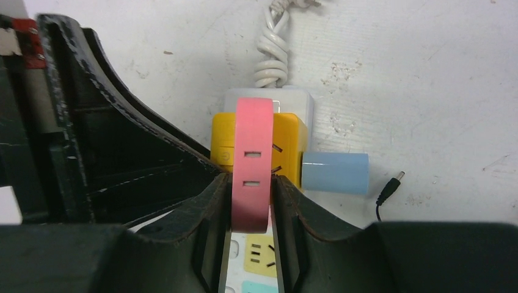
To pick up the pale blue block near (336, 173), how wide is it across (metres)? 0.026 metres
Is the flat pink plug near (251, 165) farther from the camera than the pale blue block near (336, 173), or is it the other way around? the pale blue block
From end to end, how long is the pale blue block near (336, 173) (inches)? 1.6 inches
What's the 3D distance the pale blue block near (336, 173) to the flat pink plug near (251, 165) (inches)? 3.0 inches
